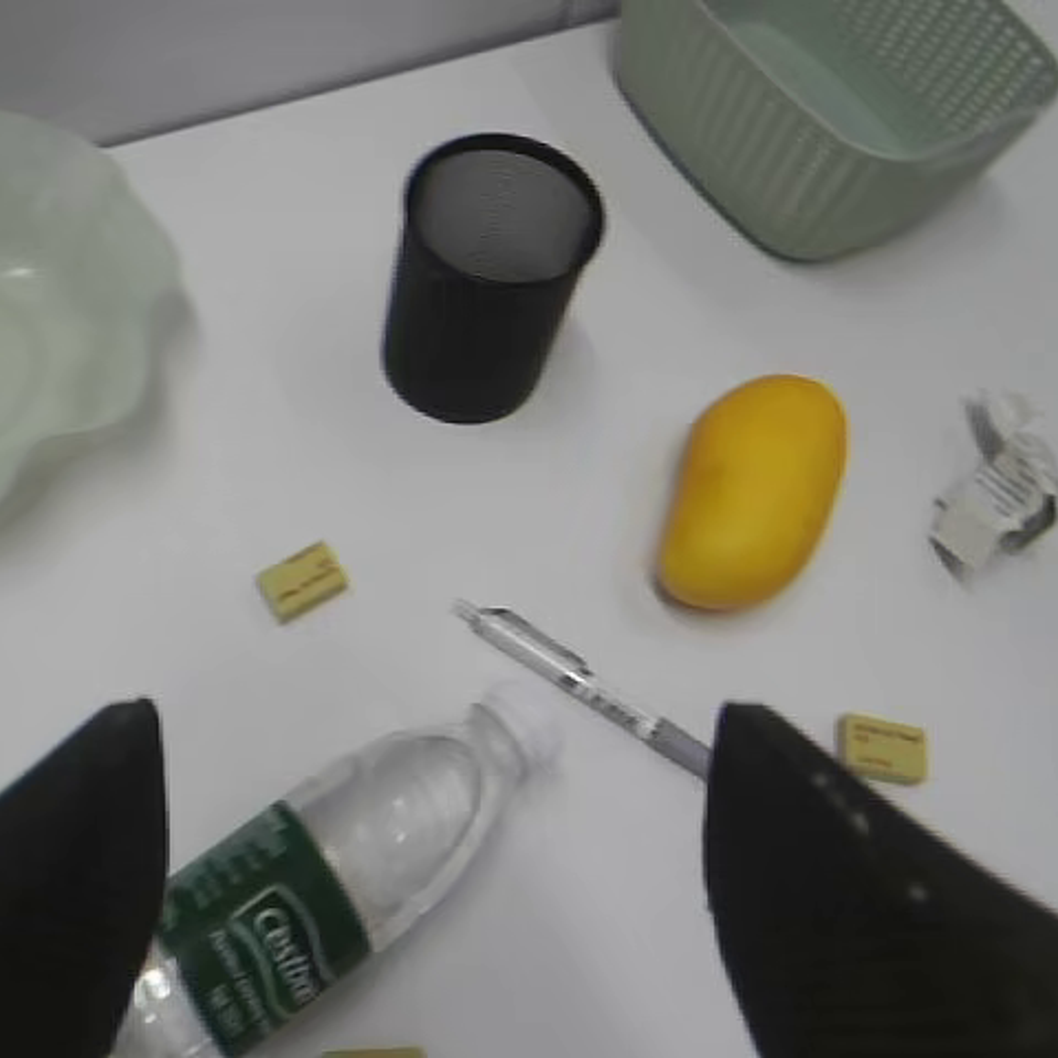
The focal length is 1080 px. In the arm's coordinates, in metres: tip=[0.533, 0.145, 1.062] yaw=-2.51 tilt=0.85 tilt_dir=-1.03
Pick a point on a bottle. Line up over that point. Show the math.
Bottle: pixel (347, 882)
Going straight down, the gripper lands at: (332, 956)
Gap right in the image ~ 0.003 m
Gap up in the image ~ 0.021 m
Image right, in the arm's axes = (cos(yaw), sin(yaw)) = (cos(-2.51), sin(-2.51)) = (-0.807, -0.590)
Image up, in the arm's axes = (-sin(yaw), cos(yaw)) = (0.590, -0.807)
Move = gap right * image right + gap up * image up = 0.003 * (-0.807, -0.590) + 0.021 * (0.590, -0.807) = (0.010, -0.019) m
Goal = tip + move = (0.533, 0.145) + (0.010, -0.019) = (0.543, 0.126) m
Distance to move = sqrt(0.010**2 + (-0.019)**2) = 0.021 m
Lined up to begin with (within 0.02 m)? 0.021 >= 0.02, so no
